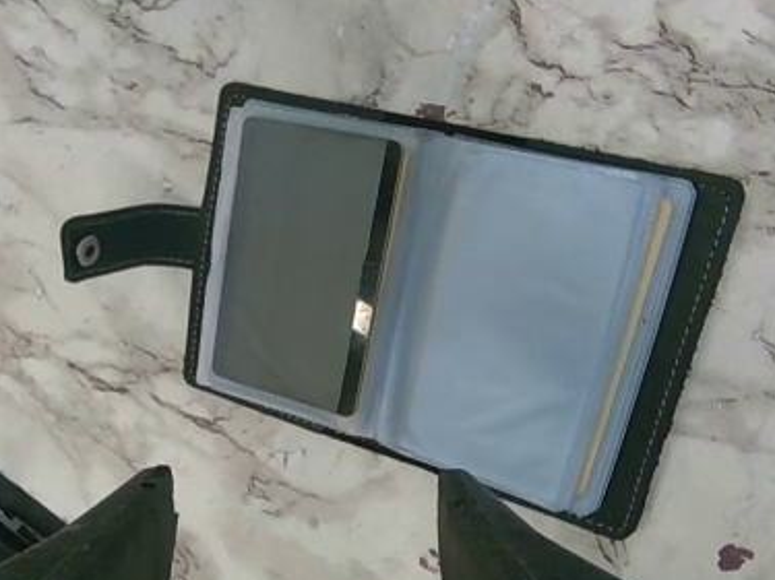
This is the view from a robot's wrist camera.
**Question:** camera to the card holder at column 437, row 294 distance pls
Answer in cm. Use a full sentence.
**Answer:** The depth at the card holder at column 437, row 294 is 24 cm.

**Question:** Do I correct left or right to get aligned with the card holder at column 437, row 294? Use a full sentence.
**Answer:** In this image, the card holder at column 437, row 294 sits on the gripper's right.

